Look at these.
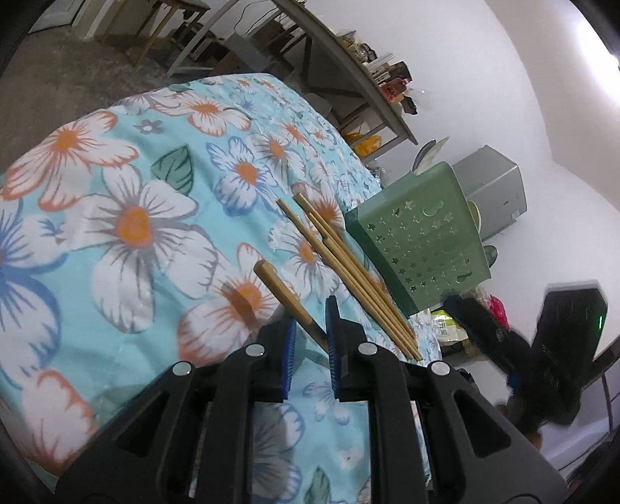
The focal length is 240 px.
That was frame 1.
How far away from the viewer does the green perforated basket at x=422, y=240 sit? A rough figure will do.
10 inches from the camera.
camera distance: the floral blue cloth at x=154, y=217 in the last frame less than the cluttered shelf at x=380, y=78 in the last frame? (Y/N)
Y.
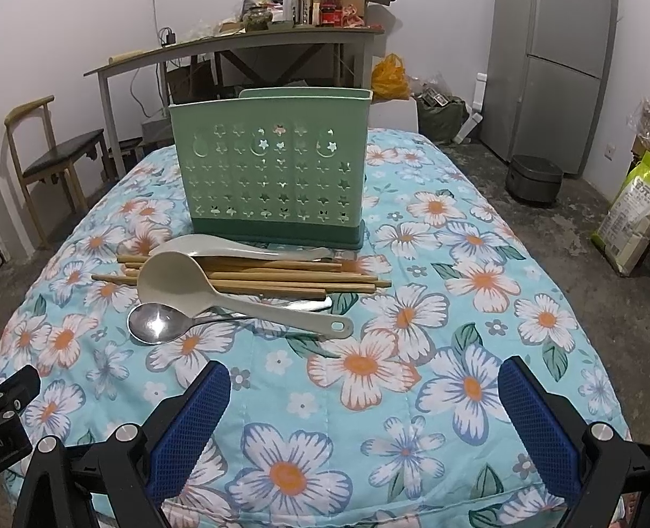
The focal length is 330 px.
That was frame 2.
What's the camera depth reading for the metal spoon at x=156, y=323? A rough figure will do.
Estimated at 9 inches.
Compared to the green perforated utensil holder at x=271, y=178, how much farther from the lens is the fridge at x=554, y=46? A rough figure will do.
37 inches, approximately.
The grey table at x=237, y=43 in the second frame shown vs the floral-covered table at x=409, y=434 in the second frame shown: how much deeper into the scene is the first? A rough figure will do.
30 inches more distance.
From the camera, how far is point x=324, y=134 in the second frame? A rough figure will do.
Maybe 10 inches.
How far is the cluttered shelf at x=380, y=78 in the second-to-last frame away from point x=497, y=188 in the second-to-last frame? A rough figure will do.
The distance is about 56 inches.
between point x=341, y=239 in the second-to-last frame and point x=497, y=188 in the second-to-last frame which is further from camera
The more distant is point x=497, y=188 in the second-to-last frame.
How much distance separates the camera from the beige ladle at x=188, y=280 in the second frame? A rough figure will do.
10 inches.
